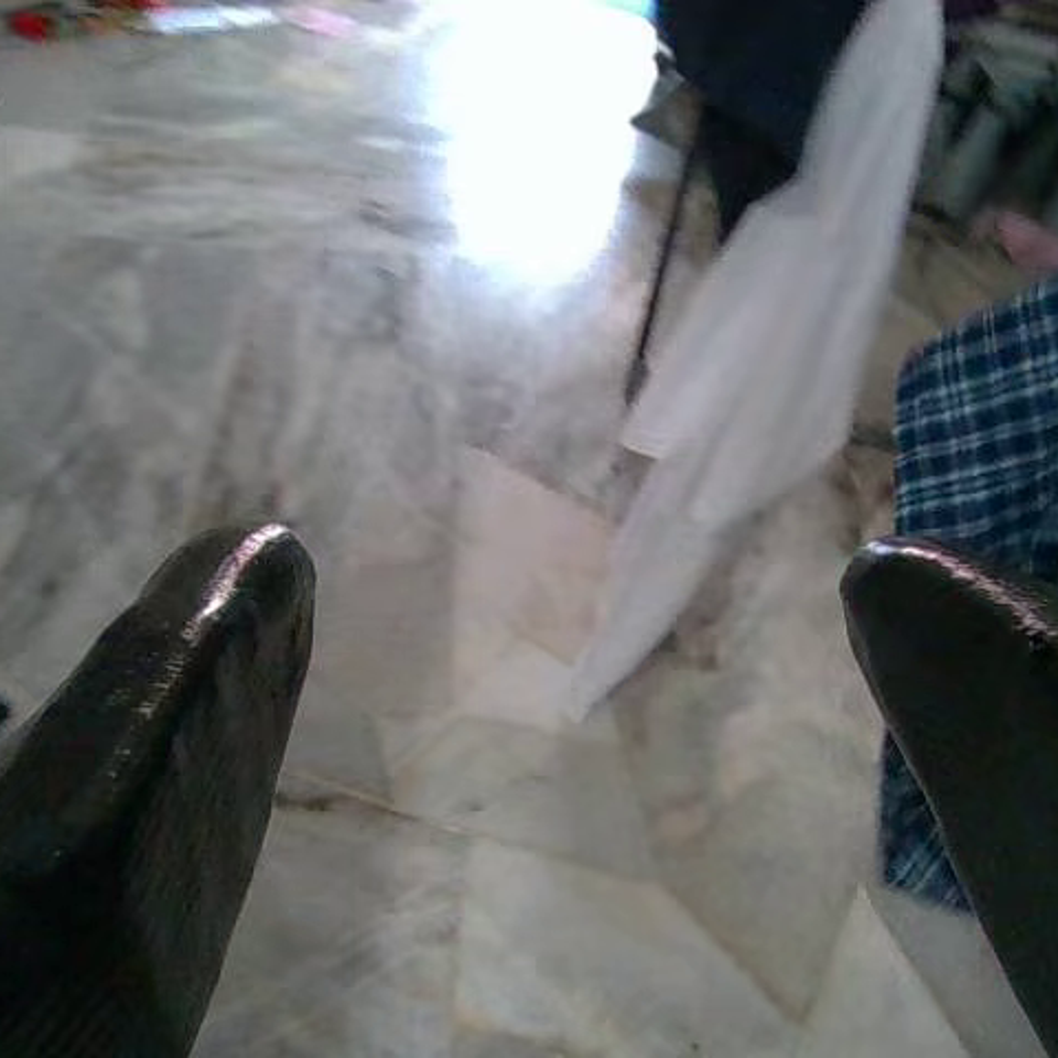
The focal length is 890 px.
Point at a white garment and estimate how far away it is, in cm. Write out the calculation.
Position in the image: (743, 408)
Endpoints: (683, 313), (849, 413)
Size in the image = sqrt((849 - 683)**2 + (413 - 313)**2) = 194 px
Physical size ~ 12.5 cm
Distance = focal length * physical size / size in the image = 890 * 12.5 / 194 = 57.3 cm
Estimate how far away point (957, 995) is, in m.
0.805
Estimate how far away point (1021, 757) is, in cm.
7.4
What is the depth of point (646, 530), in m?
0.741
